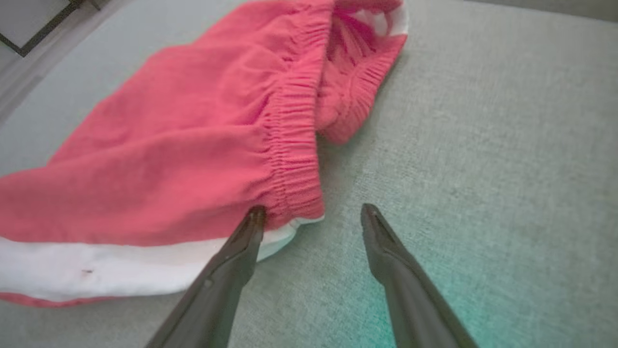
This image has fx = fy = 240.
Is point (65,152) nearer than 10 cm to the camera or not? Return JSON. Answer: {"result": false}
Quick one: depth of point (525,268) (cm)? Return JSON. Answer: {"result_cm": 9.2}
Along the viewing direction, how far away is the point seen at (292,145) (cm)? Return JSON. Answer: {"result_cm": 10.0}
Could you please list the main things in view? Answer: A garment, gripper fingers, a flat surface
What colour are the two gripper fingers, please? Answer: Dark grey or black
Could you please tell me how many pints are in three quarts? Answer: There are six pints in three quarts.
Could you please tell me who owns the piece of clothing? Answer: Sorry, the photo can't tell me that.
